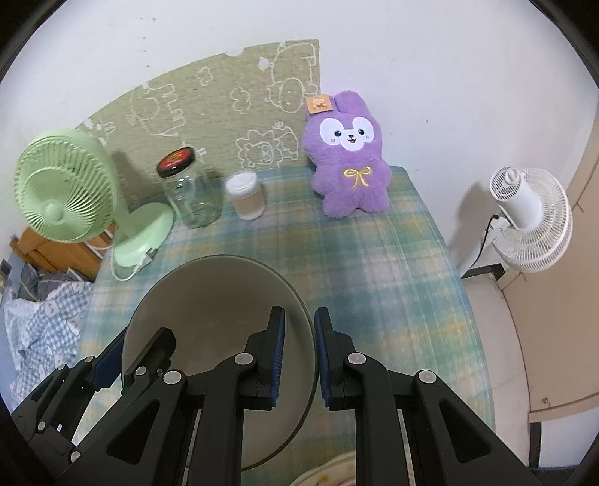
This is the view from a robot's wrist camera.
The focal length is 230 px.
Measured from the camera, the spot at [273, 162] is 45.9 centimetres away.
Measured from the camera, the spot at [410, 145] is 42.4 centimetres away.
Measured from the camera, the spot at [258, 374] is 7.4 centimetres away.
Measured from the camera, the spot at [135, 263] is 37.0 centimetres away.
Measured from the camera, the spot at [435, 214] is 60.3 centimetres away.
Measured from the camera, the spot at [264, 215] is 40.5 centimetres away.
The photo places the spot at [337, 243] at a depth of 35.1 centimetres.
